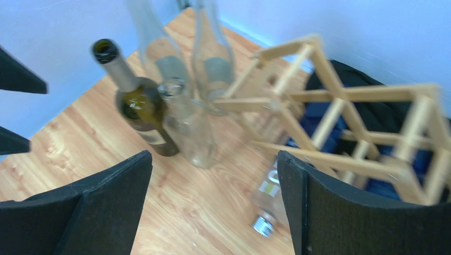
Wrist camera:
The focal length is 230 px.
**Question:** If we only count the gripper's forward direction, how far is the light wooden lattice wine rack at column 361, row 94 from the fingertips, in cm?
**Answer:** 16.4 cm

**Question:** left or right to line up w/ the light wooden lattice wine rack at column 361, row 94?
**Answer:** Right

